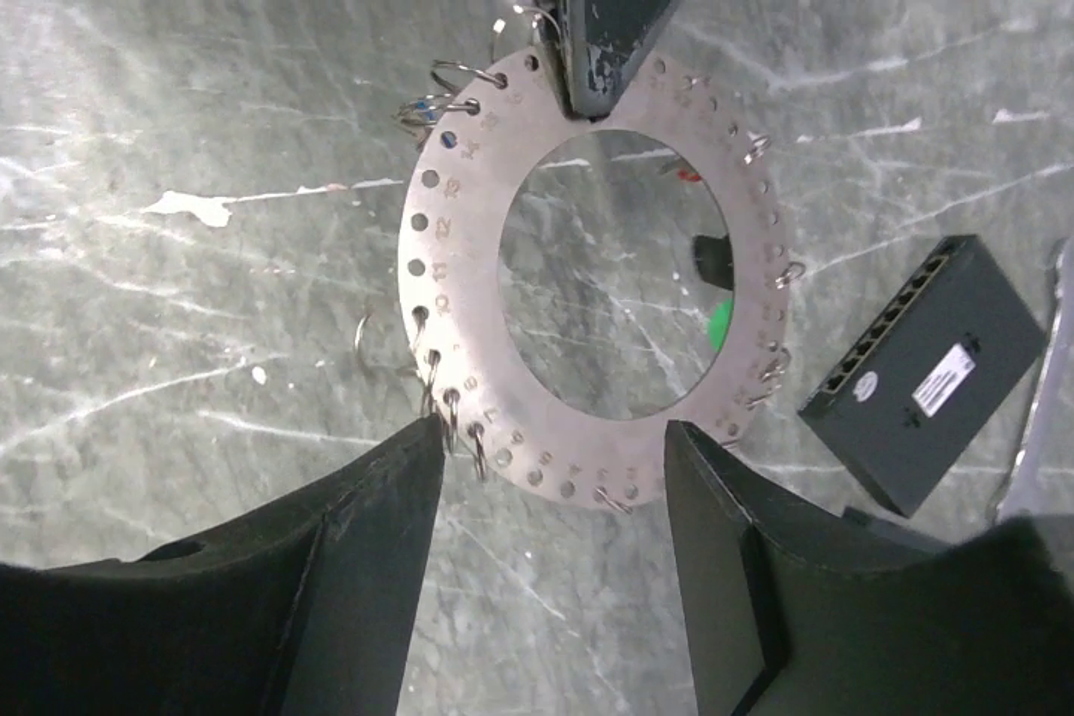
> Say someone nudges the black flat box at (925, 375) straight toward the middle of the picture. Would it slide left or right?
left
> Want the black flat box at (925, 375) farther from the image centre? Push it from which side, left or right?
left
